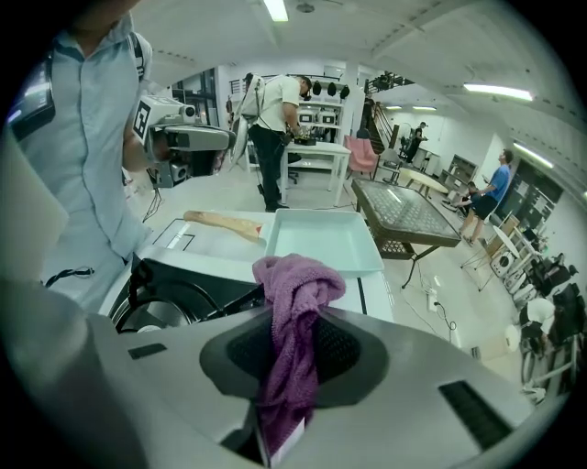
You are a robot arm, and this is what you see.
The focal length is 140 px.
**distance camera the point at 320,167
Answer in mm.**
2858 millimetres.

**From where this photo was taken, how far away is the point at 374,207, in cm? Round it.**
The camera is 68 centimetres from the point at 374,207.

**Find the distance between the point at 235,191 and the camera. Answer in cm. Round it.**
It's roughly 230 centimetres from the lens.

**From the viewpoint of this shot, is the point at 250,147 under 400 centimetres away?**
Yes.

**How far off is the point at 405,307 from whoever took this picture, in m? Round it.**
Depth: 0.92 metres.

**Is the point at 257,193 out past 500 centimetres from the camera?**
No.

